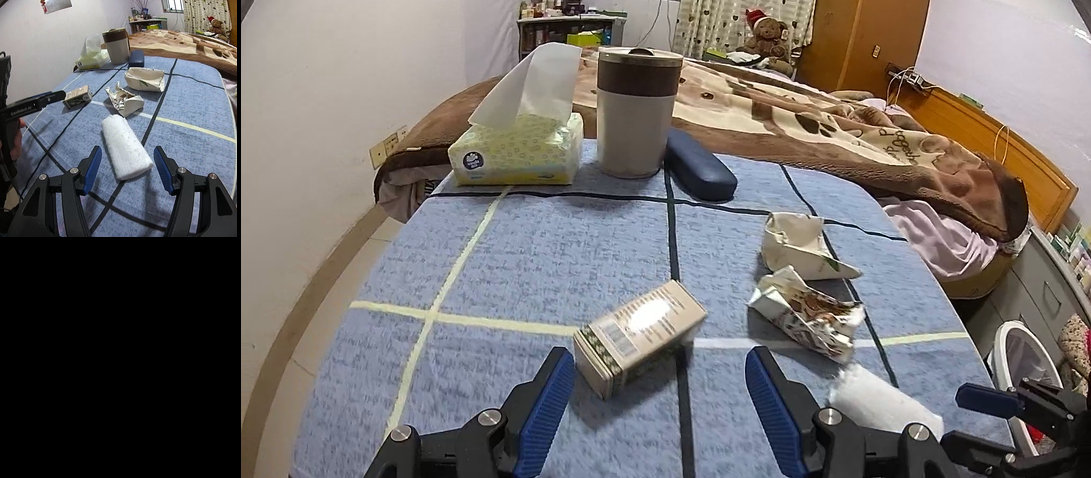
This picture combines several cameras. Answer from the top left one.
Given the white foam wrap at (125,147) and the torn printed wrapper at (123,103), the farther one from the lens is the torn printed wrapper.
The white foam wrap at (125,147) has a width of 5 cm.
